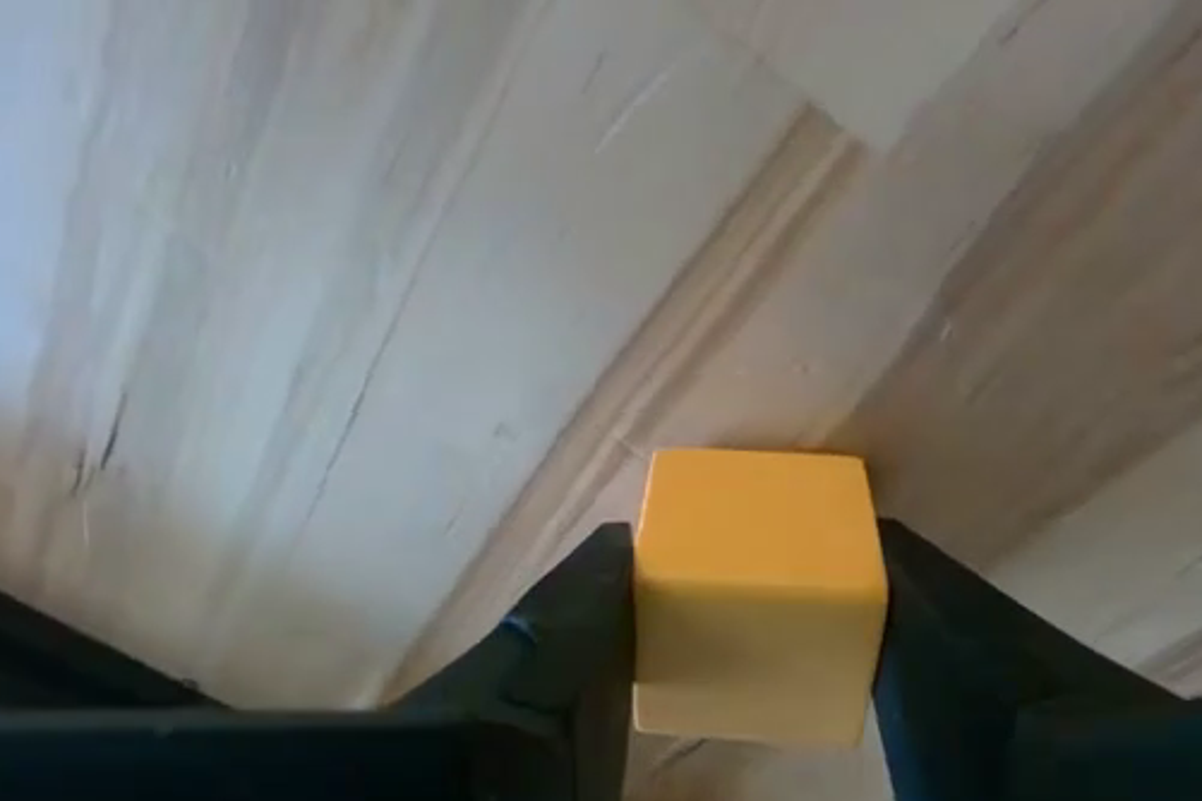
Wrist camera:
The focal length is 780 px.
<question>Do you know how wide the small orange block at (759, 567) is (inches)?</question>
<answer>1.1 inches</answer>
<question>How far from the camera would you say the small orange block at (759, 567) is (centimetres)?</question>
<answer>8.6 centimetres</answer>
